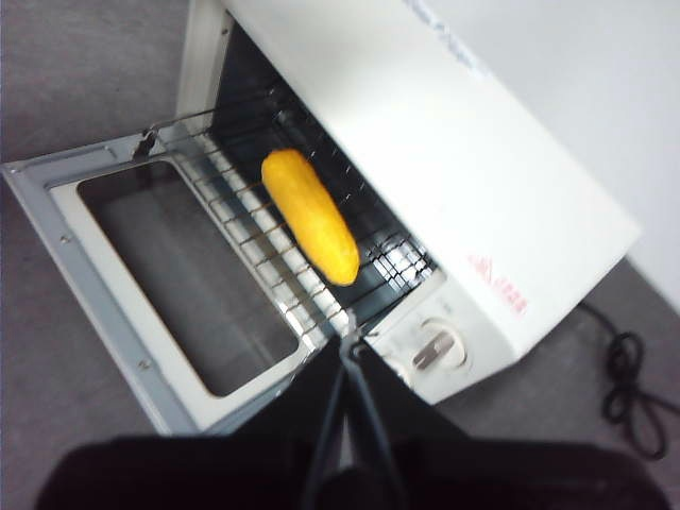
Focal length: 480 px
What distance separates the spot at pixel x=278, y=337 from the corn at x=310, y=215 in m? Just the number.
0.130
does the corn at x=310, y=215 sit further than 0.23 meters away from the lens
Yes
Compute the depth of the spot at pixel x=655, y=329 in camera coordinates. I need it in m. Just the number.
0.670
